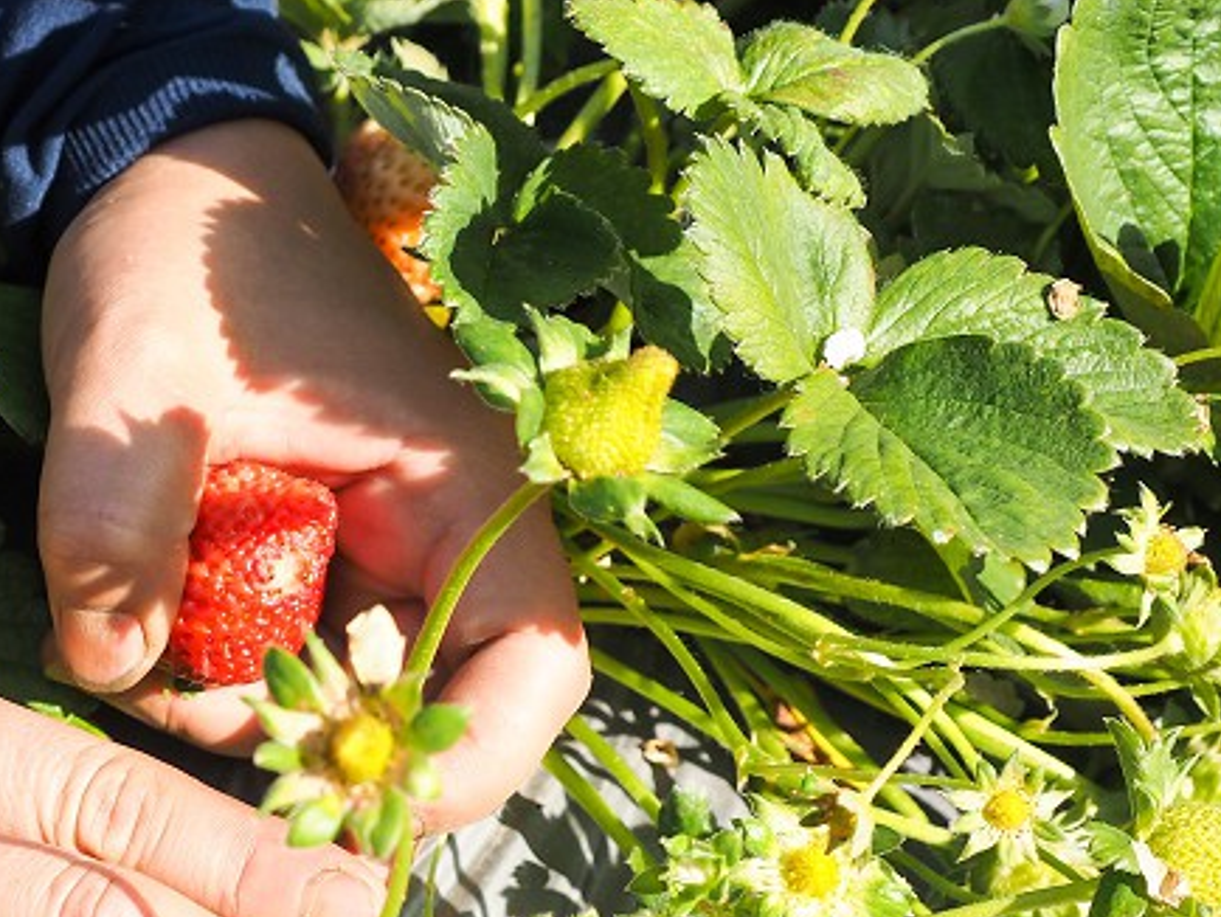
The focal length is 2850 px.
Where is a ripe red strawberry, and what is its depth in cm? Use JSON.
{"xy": [251, 572], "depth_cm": 53.3}
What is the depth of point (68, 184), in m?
0.589
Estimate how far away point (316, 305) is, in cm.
56.0
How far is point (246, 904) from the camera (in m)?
0.499
